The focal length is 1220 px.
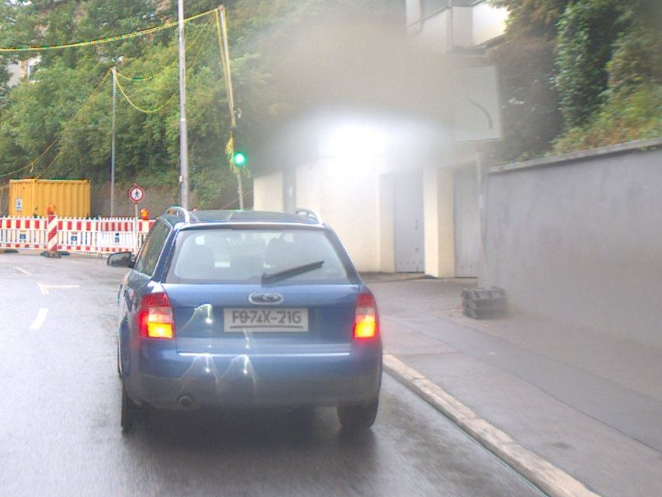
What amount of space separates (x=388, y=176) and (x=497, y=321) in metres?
12.1

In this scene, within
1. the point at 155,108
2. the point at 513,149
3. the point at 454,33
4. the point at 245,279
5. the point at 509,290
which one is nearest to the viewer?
the point at 245,279

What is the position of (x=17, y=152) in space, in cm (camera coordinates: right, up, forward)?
(-1373, 396, 5274)

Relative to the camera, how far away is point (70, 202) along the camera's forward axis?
143ft

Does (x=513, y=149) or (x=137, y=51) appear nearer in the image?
(x=513, y=149)

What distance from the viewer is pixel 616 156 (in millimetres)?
12464

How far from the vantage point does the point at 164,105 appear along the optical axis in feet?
128

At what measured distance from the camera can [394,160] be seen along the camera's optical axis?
84.5ft

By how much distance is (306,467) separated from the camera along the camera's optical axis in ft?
23.5

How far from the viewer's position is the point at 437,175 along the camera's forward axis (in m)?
23.6

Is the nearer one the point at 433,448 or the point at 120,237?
the point at 433,448

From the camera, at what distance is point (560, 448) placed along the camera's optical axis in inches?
292

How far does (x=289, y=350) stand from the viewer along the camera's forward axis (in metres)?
7.16

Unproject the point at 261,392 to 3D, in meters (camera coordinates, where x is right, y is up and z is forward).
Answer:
(-0.40, -0.78, 7.05)

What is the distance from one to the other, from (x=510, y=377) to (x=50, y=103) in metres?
40.2

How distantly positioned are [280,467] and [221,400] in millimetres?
521

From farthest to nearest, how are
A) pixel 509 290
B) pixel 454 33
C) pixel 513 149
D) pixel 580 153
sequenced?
pixel 454 33 → pixel 513 149 → pixel 509 290 → pixel 580 153

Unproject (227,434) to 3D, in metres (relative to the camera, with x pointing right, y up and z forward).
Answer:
(-0.62, -1.05, 7.29)

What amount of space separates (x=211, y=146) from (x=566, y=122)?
21.5 meters

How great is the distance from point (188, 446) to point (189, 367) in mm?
805

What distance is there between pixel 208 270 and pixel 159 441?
117 centimetres

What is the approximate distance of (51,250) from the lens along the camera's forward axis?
35242 mm
